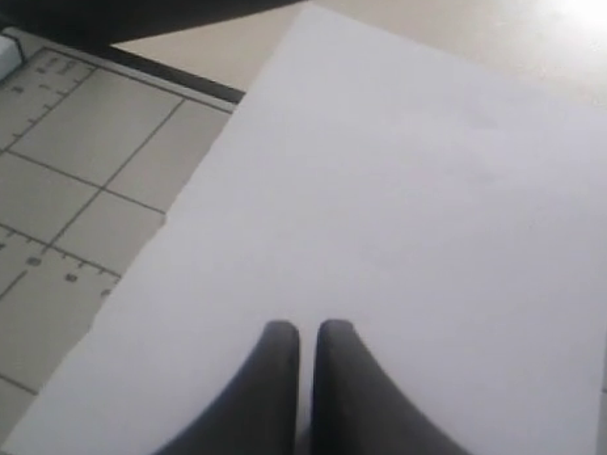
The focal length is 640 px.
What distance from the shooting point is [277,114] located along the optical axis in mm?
184

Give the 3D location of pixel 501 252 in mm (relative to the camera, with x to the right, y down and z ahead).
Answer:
(48, 6, 155)

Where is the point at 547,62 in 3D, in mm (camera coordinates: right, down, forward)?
(98, -66, 258)

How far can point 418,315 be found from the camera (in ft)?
0.469

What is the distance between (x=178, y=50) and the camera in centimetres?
21.7

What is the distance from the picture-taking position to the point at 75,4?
0.192m

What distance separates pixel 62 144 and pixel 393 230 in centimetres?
9.1

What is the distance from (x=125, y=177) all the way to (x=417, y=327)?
3.27 inches

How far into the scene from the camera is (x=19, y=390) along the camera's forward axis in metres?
0.129

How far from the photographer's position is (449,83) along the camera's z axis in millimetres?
196

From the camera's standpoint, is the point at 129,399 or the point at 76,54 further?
the point at 76,54

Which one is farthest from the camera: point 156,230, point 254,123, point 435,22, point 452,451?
point 435,22

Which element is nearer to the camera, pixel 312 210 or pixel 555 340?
pixel 555 340

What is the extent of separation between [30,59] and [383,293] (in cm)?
12.8

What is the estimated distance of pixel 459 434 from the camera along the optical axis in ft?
0.413

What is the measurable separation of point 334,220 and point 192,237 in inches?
1.38

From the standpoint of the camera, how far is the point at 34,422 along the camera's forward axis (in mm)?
125

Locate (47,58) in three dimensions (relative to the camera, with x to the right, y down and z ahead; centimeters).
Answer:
(-7.6, -5.1, 19.5)

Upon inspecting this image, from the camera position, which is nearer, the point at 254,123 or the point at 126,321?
the point at 126,321

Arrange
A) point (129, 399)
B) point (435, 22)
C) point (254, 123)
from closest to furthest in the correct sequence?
point (129, 399)
point (254, 123)
point (435, 22)

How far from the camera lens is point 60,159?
0.559ft

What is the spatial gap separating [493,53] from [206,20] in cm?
13.6

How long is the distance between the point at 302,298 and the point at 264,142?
0.170 feet
